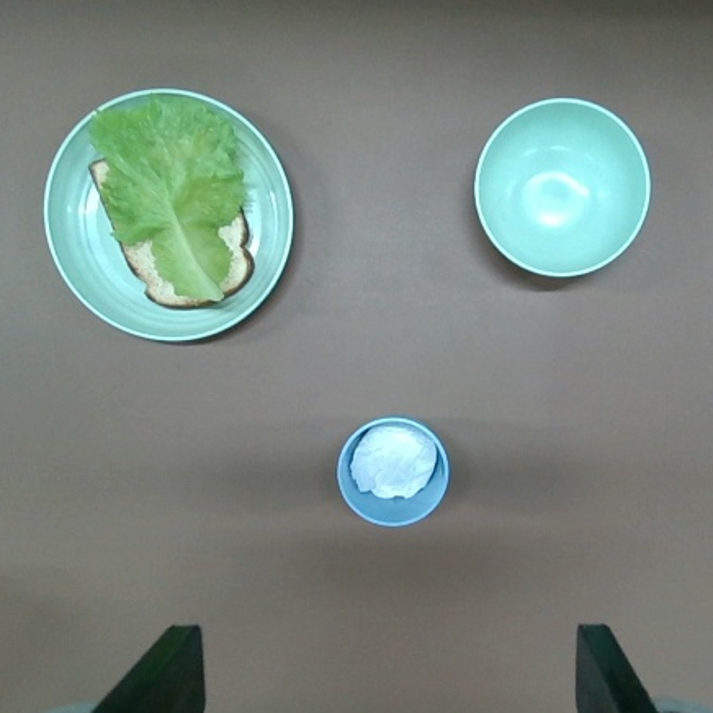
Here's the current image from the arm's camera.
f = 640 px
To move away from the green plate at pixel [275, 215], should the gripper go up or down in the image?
down

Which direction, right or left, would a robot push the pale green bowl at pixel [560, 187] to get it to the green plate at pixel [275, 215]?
left

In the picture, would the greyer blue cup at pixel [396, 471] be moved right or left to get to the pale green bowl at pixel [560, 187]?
right

